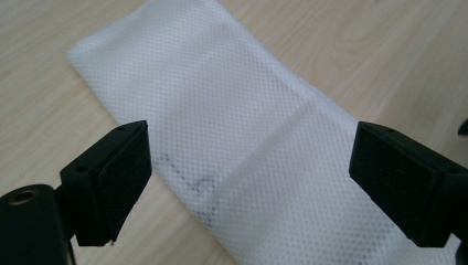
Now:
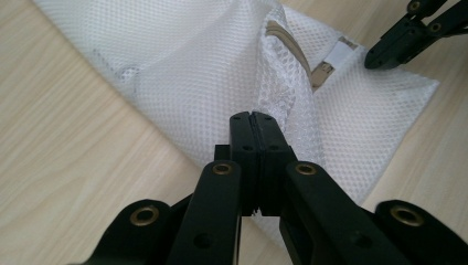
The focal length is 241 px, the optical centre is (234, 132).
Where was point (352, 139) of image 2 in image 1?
out of view
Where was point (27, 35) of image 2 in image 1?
[82, 124]
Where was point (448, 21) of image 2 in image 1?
out of view
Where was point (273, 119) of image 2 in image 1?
out of view
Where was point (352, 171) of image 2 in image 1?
out of view
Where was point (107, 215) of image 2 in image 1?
out of view
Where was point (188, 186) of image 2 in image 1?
out of view
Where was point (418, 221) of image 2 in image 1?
on the gripper
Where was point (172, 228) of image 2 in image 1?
on the gripper
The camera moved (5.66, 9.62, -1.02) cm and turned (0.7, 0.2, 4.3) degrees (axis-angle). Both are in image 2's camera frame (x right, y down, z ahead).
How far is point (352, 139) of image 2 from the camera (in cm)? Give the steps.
Match in image 1: out of view, so can't triangulate
Estimated depth ≈ 17.8 cm
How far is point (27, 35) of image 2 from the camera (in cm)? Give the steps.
Match in image 1: (82, 124)
Lens distortion: small
Corrected for the turn = (82, 124) rotated by (-0.7, -0.2, -4.3) degrees = (81, 138)
Parallax in y = 138 - 35 = 103 px
Pixels from centre = 138 - 132 = 6 px
Depth = (focal length · move down - pixels from centre · move ahead) / parallax = (241 · 9.62 - 6 · (-1.02)) / 103 = (2318.42 - (-6.12)) / 103 = 2324.54 / 103 = 22.6 cm
